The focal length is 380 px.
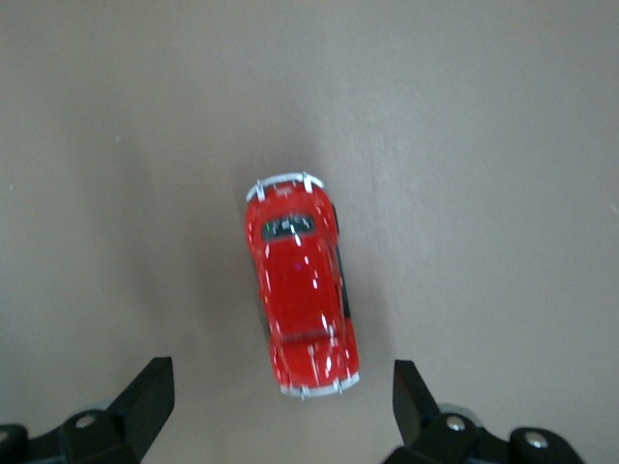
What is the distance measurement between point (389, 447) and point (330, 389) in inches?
2.83

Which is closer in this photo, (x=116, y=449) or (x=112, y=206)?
(x=116, y=449)

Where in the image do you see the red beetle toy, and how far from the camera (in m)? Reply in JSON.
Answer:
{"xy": [300, 301], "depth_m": 0.175}

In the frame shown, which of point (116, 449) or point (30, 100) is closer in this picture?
point (116, 449)

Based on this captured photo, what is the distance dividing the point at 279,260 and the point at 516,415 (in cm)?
17.2

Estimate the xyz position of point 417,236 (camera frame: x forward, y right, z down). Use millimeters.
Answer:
(206, 58, 2)

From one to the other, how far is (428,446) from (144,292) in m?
0.170

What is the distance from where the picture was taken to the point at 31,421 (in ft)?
0.713

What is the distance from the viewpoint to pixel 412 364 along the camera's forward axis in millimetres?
140

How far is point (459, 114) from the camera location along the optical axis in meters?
0.199

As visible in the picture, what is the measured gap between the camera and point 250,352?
0.213 meters

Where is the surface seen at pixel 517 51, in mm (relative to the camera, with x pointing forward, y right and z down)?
(195, 109, -96)

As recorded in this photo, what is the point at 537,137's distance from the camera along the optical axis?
0.657 ft

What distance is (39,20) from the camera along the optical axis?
0.632ft

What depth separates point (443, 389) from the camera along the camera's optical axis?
0.216m

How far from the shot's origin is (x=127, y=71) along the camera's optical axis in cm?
19.5

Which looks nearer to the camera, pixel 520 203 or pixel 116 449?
pixel 116 449

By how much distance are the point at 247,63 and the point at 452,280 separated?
162mm
